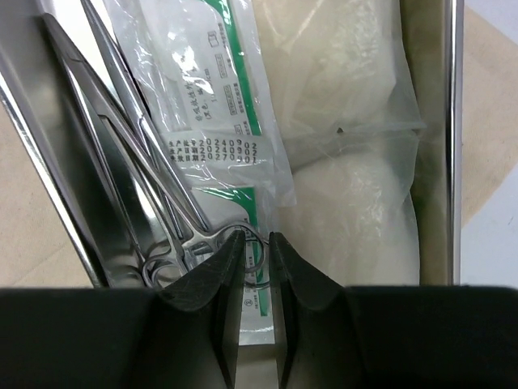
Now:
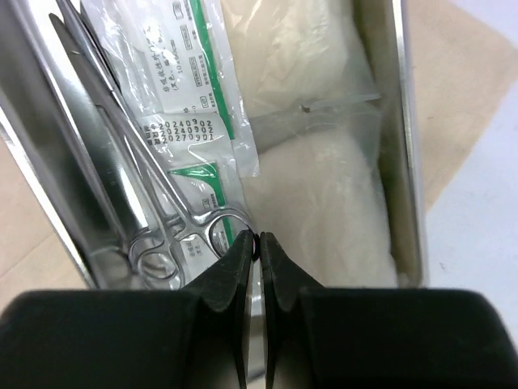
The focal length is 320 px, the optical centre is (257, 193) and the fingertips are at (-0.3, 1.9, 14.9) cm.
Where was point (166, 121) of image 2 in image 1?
[192, 139]
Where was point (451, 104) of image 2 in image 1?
[485, 132]
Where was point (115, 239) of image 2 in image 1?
[131, 252]
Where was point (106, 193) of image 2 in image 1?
[124, 207]
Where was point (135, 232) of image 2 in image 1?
[151, 246]
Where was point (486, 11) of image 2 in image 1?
out of view
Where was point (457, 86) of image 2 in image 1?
[494, 112]
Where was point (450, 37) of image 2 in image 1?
[489, 63]
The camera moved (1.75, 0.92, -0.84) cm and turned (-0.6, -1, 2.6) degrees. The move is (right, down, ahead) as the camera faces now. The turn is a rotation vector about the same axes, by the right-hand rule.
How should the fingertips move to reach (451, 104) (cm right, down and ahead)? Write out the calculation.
Same point in image 1: (485, 132)
Lens distortion: small
Corrected for the turn = (485, 132) rotated by (0.6, 1, -2.6) degrees = (491, 117)
Disparity in x = 491 − 451 = 40 px
Pixels from centre = 491 − 257 = 234 px
Depth = (focal length × move right − pixels from centre × move ahead) / disparity = (320 × 1.75 − 234 × (-0.84)) / 40 = (560 − (-196.56)) / 40 = 756.56 / 40 = 18.9 cm
Right of the camera = (x − centre x) × depth / focal length = (451 − 257) × 18.9 / 320 = 11.5 cm
Down from the camera = (y − centre y) × depth / focal length = (104 − 193) × 18.9 / 320 = -5.3 cm
From the fingertips = (right, down, depth) − fingertips = (11.5, -5.3, 18.9) − (-0.3, 1.9, 14.9) = (11.8, -7.2, 4.0) cm
Between the fingers? no
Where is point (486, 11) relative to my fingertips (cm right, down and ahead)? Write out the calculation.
Same point in image 1: out of view, so can't triangulate
Depth ≈ 17.5 cm
Right of the camera ≈ 12.7 cm
Down from the camera ≈ -10.1 cm
From the fingertips = (right, down, depth) − fingertips = (12.7, -10.1, 17.5) − (-0.3, 1.9, 14.9) = (13.0, -12.0, 2.6) cm
Between the fingers? no
